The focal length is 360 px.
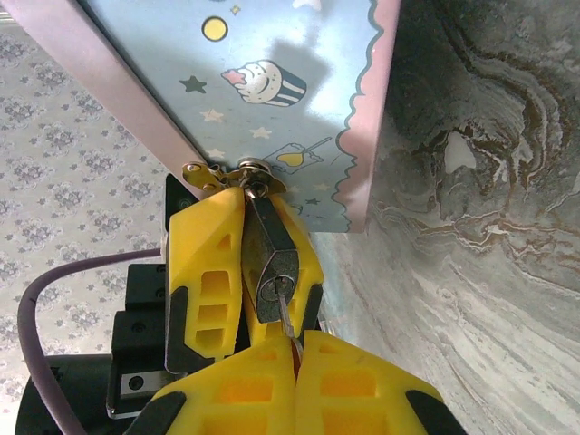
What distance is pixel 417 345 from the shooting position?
22.0 cm

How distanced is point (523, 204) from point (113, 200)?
27.68 inches

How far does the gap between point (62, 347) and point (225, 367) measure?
0.76m

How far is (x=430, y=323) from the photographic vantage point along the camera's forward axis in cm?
20.0

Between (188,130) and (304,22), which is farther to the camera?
(188,130)

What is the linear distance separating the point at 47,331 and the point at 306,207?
722mm

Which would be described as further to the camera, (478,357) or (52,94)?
(52,94)

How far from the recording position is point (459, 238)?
0.524ft

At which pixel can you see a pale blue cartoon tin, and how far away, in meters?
(273,82), 0.090 meters

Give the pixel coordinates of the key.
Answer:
[285,315]

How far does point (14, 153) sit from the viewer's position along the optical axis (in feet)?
2.17

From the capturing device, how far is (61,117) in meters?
0.67

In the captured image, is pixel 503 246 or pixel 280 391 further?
pixel 503 246

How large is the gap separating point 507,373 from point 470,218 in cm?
6.4

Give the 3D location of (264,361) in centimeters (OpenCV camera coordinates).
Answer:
(-0.6, 3.1, 7.6)

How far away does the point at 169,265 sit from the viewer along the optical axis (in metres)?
0.12

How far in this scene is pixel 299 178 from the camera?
0.436ft

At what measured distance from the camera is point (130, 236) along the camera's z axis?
0.68 metres

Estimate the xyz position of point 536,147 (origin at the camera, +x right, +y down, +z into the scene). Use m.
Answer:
(0.078, -0.023, 0.112)

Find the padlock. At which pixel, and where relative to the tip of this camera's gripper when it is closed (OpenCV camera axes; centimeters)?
[273, 258], offset (-0.6, -2.4, 0.9)
